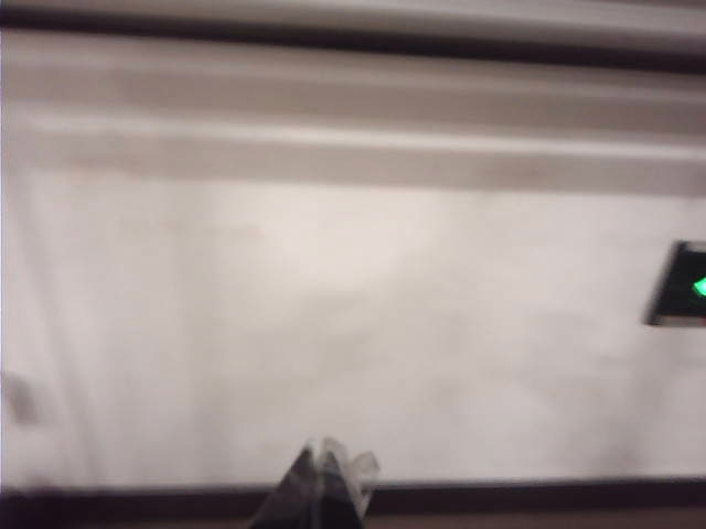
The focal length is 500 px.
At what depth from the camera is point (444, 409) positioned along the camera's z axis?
1.592 ft

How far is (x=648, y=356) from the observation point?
46.9 cm

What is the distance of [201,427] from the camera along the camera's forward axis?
478 millimetres

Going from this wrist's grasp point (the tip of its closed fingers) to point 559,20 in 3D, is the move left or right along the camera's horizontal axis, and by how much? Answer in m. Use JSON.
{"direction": "right", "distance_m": 0.134}

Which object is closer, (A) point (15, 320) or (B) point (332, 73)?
(B) point (332, 73)

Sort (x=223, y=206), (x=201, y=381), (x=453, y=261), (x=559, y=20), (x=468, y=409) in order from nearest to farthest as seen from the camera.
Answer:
(x=559, y=20) → (x=223, y=206) → (x=453, y=261) → (x=201, y=381) → (x=468, y=409)

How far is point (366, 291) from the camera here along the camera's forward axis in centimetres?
41.2

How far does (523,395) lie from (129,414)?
1.218ft

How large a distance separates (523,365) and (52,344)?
0.41m

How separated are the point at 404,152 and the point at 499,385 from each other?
247 mm

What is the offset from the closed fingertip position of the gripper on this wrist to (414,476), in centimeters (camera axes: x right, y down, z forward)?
(6.4, 18.6, 43.8)

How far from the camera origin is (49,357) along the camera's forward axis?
0.43 m

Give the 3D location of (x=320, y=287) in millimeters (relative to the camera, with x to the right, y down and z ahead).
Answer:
(-34, 17, 408)

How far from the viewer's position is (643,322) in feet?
1.47

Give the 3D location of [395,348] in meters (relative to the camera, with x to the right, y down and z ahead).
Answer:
(0.029, 0.074, 0.444)

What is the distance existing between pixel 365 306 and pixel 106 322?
213 millimetres

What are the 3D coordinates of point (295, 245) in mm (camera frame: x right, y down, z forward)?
(-52, -16, 388)

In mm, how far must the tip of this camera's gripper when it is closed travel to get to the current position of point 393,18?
288

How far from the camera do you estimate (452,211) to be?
383 millimetres

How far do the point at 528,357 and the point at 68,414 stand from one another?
16.74 inches

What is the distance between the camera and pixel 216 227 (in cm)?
37.7

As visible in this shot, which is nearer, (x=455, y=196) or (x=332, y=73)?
(x=332, y=73)

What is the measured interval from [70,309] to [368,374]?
25.5cm

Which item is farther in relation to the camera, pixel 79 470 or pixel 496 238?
pixel 79 470

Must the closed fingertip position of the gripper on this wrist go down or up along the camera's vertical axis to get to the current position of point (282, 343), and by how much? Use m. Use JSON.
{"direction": "down", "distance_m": 0.029}

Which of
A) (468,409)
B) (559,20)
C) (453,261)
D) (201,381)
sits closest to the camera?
(559,20)

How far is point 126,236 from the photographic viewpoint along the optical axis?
37.6 centimetres
